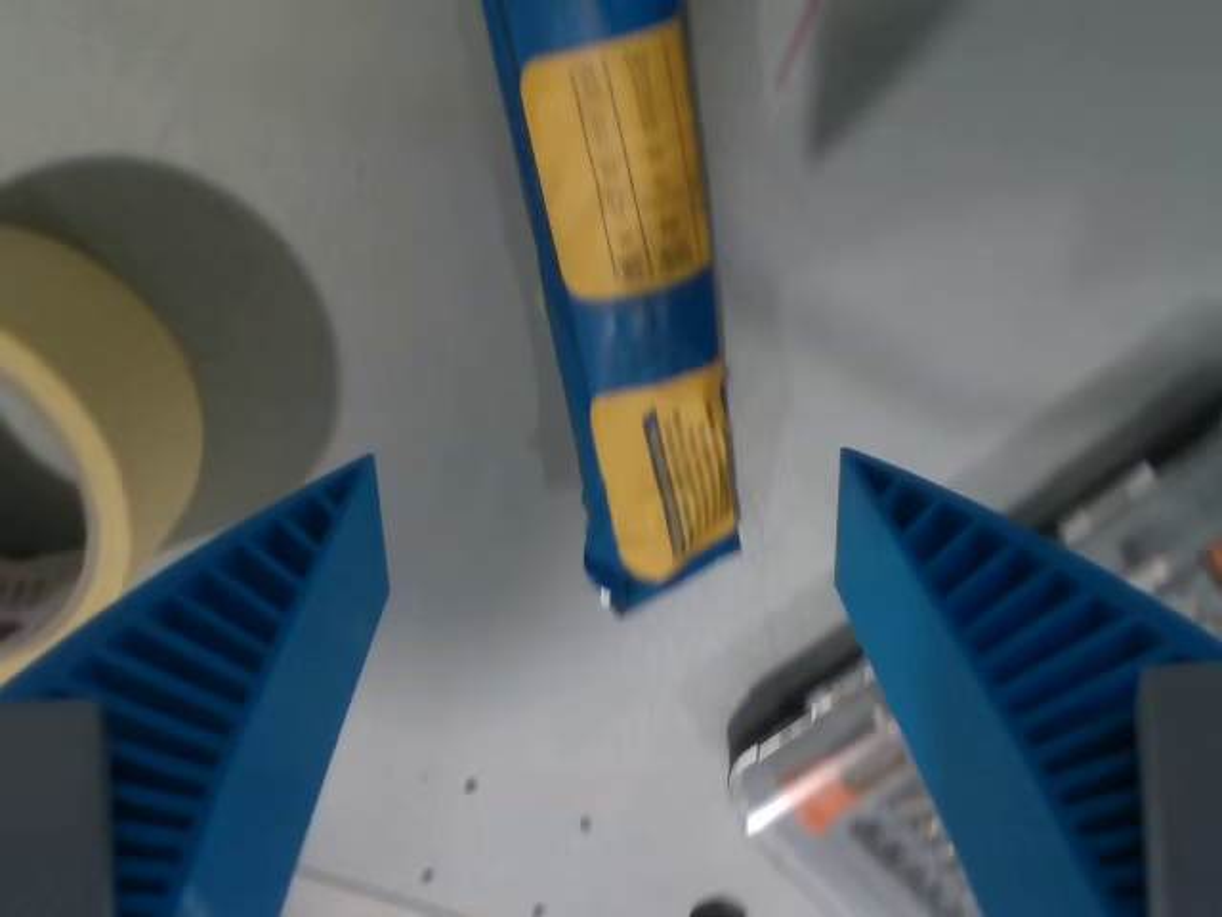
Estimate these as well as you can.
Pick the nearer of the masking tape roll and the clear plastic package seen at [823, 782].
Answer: the masking tape roll
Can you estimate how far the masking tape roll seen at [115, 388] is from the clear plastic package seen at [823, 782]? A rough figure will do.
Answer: Approximately 8 in.
